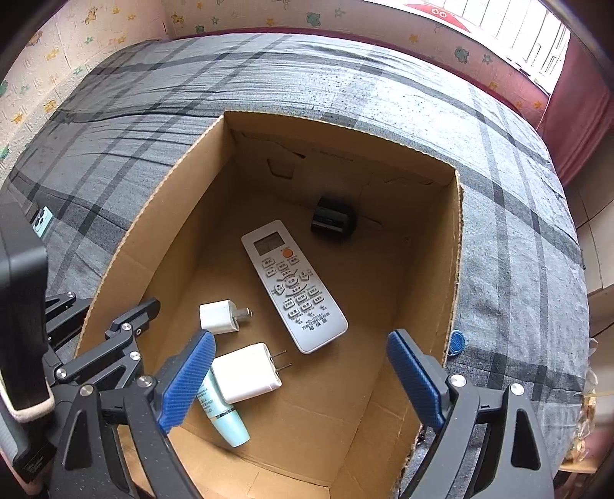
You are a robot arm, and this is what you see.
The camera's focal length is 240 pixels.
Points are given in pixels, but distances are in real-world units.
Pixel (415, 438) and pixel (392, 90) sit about 58.0 cm from each other.
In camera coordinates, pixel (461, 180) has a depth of 29.9 cm.
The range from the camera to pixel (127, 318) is 13.5 cm.
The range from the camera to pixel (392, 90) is 38.8 cm.
